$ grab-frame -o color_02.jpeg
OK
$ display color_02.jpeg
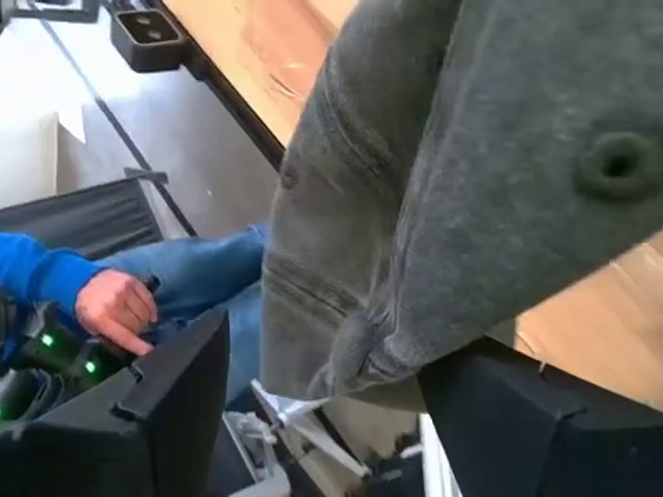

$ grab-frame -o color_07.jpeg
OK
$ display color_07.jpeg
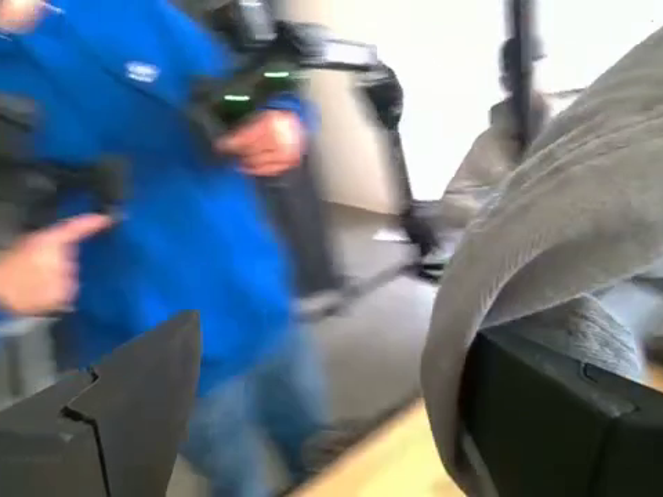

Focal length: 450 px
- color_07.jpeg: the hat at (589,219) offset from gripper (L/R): 2 inches right
